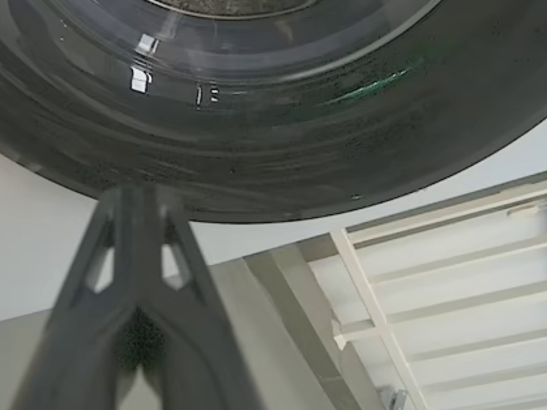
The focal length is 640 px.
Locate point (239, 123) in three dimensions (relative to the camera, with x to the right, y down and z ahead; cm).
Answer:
(-2.2, -5.4, 42.8)

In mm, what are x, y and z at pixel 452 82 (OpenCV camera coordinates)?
(109, -75, 409)

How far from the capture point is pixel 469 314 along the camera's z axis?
1914 mm

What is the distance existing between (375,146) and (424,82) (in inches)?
2.03

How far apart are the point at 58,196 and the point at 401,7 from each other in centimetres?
29.2

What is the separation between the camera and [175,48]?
0.430m

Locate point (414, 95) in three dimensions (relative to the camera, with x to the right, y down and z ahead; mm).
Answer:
(88, -69, 416)

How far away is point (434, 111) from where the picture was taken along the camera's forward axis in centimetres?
41.9

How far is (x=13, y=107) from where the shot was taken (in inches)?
15.67

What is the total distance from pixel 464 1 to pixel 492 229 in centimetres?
144.5

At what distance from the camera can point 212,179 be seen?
0.446m

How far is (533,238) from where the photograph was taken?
1744mm

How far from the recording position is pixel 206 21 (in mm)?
424

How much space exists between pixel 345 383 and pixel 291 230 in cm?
150.4

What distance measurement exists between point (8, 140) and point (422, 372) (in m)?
1.845

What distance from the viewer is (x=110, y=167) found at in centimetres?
43.3

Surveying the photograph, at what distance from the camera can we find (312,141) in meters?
0.433

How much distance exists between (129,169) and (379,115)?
0.169 meters
